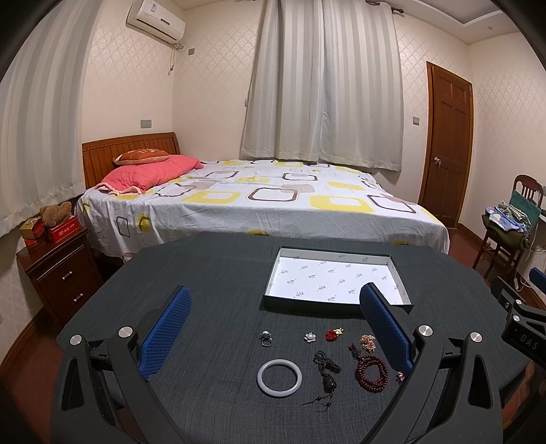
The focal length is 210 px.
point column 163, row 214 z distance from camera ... 83.1 cm
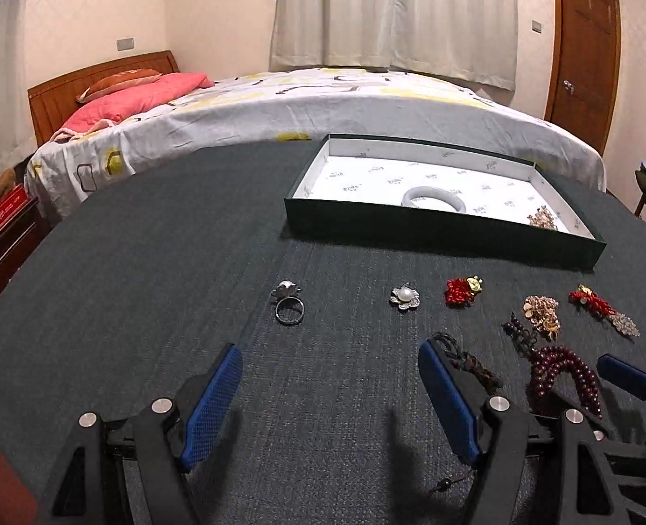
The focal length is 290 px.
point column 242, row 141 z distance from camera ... 59.0 cm
